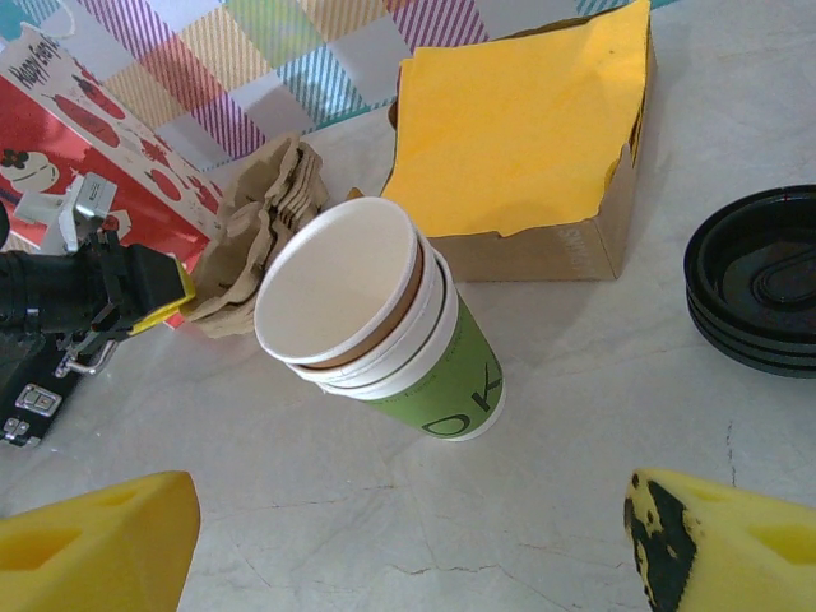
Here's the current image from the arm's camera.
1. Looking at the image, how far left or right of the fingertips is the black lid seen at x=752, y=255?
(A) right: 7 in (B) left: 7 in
A
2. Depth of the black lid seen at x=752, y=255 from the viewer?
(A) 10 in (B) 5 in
A
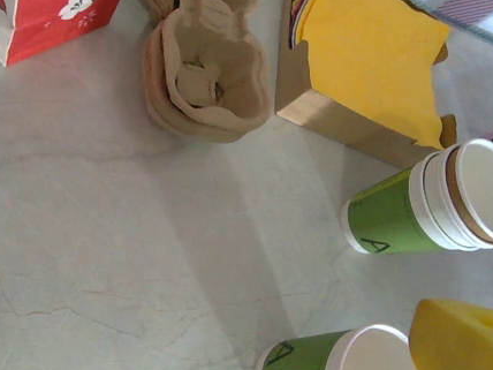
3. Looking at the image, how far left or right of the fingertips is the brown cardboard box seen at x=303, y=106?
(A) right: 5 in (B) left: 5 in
A
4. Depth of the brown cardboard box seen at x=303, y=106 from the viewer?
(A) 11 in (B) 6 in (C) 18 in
C
